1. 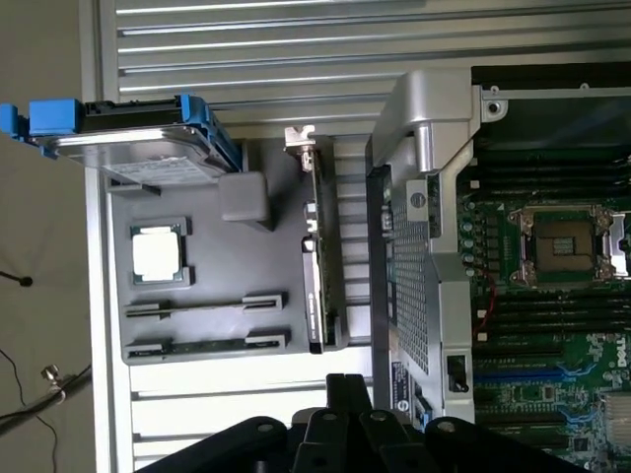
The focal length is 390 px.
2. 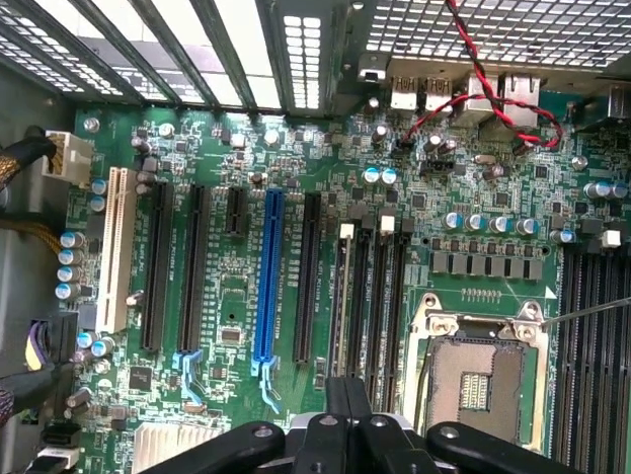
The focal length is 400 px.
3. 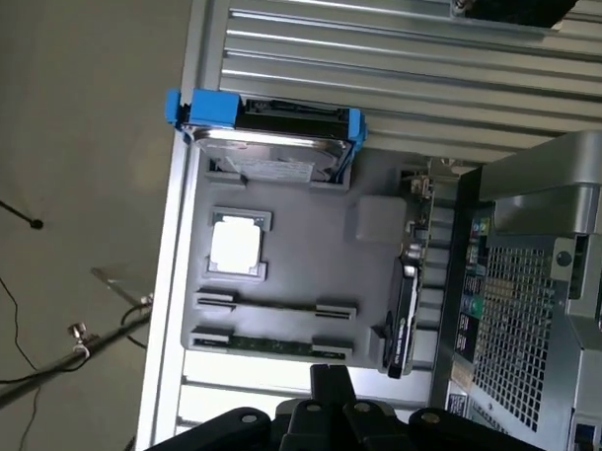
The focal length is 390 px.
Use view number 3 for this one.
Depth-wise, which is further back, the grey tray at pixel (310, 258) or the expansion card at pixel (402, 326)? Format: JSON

{"result": "grey tray"}

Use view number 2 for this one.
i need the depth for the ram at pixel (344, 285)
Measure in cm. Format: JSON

{"result_cm": 21.6}

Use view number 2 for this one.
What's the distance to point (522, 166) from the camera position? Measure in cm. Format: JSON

{"result_cm": 22.1}

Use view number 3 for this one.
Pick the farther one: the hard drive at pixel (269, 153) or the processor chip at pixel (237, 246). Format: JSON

{"result": "processor chip"}

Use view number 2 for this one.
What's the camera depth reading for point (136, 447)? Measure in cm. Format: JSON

{"result_cm": 20.9}

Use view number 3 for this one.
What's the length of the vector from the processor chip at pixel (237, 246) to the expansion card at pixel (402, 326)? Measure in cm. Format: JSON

{"result_cm": 15.9}

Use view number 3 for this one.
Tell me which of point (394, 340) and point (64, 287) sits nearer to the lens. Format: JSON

{"result": "point (394, 340)"}

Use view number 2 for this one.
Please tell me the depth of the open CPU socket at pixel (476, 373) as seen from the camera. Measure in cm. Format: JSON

{"result_cm": 21.5}

